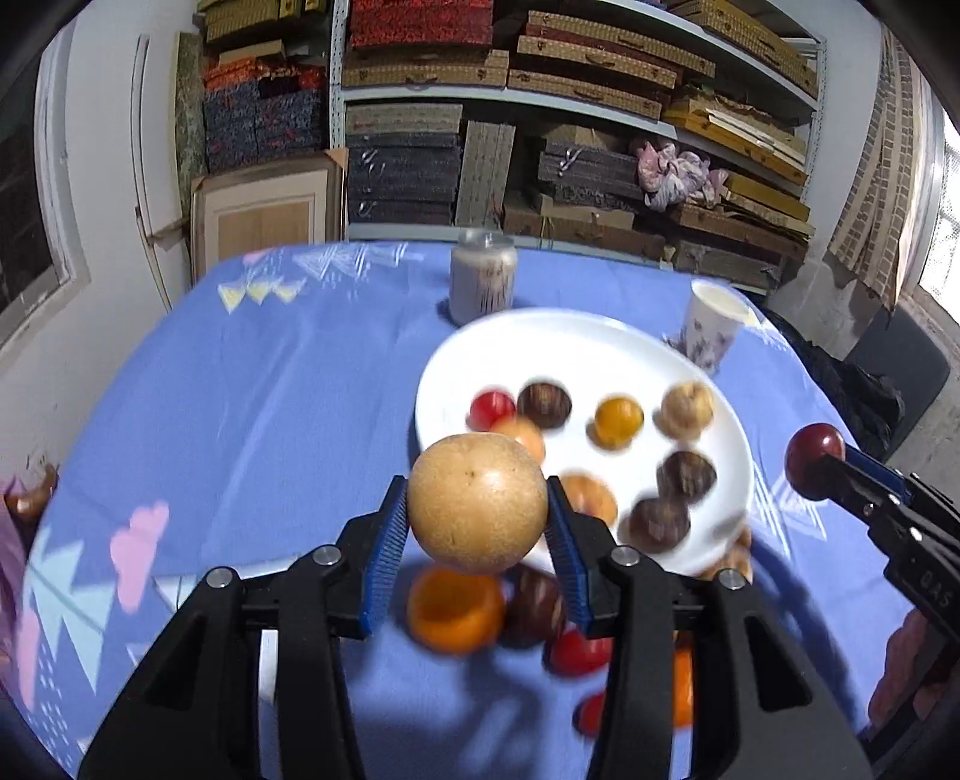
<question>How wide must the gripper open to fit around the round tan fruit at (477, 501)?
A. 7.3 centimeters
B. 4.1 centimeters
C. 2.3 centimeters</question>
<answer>B</answer>
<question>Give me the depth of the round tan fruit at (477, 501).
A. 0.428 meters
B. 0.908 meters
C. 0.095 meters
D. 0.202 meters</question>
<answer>C</answer>
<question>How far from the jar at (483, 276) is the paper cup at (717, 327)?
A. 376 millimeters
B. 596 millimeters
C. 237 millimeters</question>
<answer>C</answer>
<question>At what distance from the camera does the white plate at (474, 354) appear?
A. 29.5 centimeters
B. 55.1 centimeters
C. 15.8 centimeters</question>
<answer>A</answer>
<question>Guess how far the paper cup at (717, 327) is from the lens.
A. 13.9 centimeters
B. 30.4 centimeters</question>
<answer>B</answer>
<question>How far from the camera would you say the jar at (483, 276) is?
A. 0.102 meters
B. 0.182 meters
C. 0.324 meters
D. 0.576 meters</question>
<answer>C</answer>
